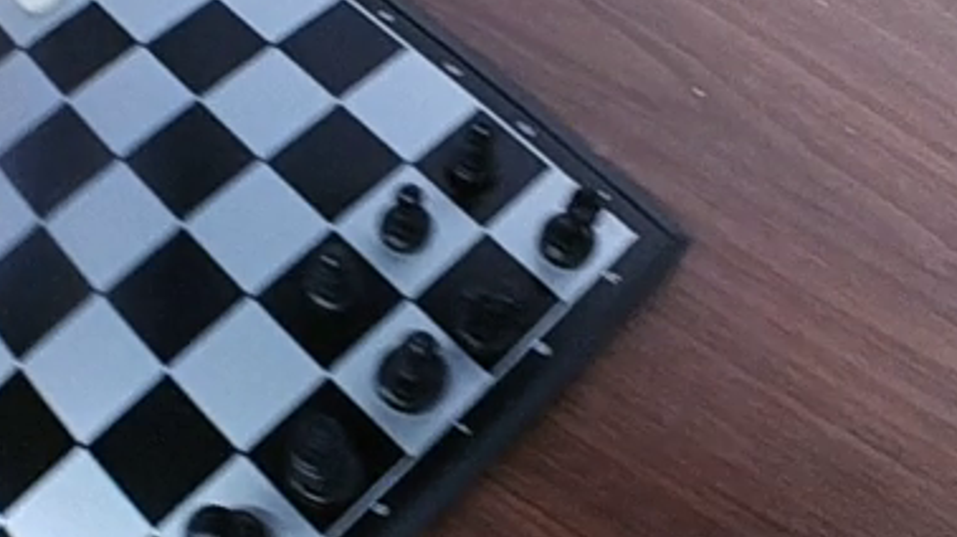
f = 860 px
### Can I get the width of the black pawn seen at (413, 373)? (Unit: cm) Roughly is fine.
2

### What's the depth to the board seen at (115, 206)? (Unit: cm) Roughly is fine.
24

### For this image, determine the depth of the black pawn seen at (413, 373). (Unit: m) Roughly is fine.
0.22

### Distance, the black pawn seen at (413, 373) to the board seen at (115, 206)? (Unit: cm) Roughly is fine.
10

